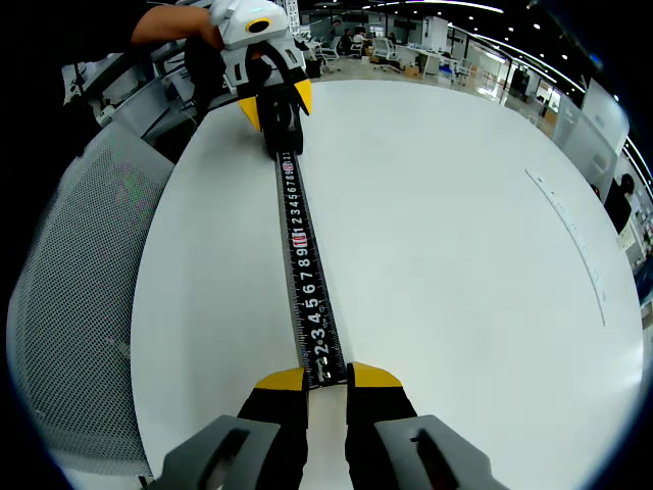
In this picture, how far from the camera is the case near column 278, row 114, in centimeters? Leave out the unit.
20.1
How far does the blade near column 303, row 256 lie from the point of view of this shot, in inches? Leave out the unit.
6.1
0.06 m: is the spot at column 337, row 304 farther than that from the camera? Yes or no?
yes
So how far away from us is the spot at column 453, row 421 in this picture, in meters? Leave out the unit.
0.098
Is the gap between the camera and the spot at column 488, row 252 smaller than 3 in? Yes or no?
no
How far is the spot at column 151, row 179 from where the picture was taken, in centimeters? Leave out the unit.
23.7
